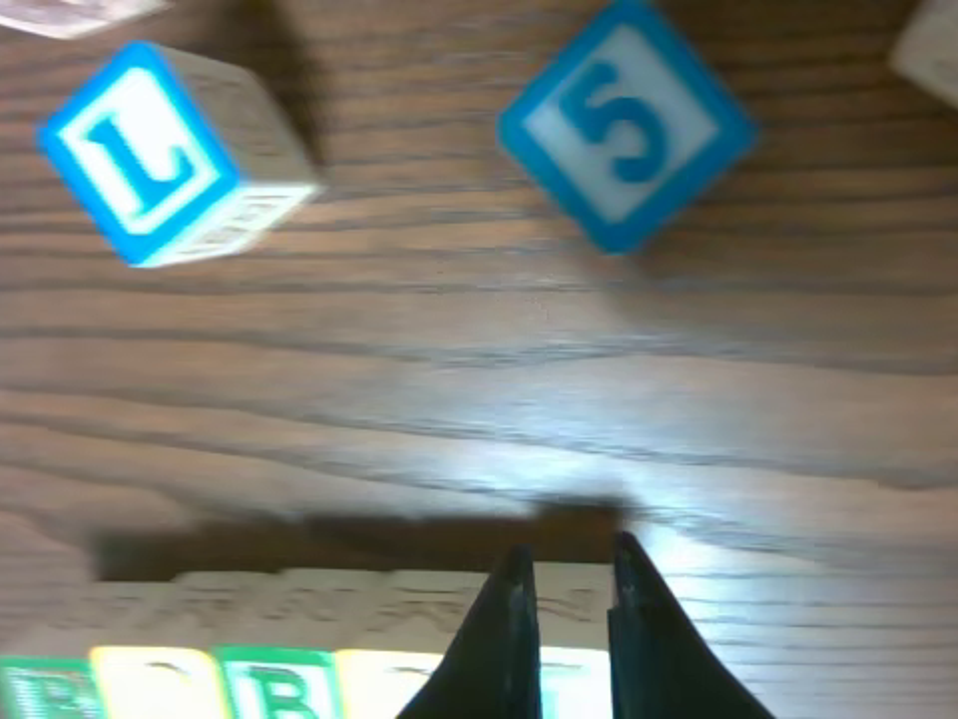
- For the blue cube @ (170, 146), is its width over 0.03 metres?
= Yes.
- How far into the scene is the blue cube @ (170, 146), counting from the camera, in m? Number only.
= 0.115
